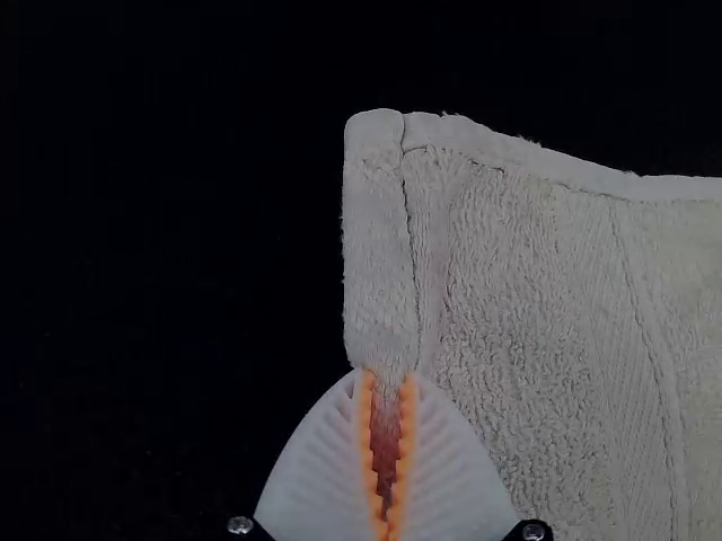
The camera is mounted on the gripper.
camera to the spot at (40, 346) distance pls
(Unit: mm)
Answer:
The depth is 163 mm.
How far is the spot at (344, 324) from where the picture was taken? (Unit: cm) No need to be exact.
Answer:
The depth is 16 cm.
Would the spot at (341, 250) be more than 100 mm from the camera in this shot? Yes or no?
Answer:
yes
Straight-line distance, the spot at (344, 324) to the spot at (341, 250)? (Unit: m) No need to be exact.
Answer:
Just about 0.02 m.
